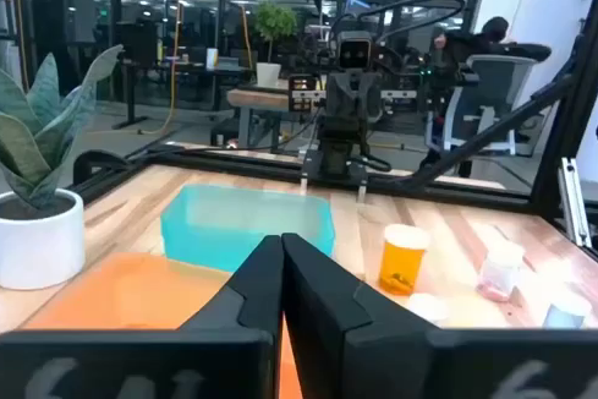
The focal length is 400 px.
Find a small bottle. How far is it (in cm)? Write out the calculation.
Position in the image: (500, 269)
Edges: (491, 298), (509, 243)
Span in pixels = sqrt((509 - 491)^2 + (298 - 243)^2) = 58 px
Physical span: about 6.5 cm
Depth = focal length * physical span / span in pixels = 400 * 6.5 / 58 = 44.8 cm
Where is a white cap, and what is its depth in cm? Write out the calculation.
Position in the image: (407, 238)
Edges: (383, 233), (429, 240)
Span in pixels = sqrt((429 - 383)^2 + (240 - 233)^2) = 47 px
Physical span: about 4.6 cm
Depth = focal length * physical span / span in pixels = 400 * 4.6 / 47 = 39.1 cm
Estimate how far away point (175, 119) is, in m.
4.665
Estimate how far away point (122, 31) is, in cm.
436.5
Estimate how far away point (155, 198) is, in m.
0.632
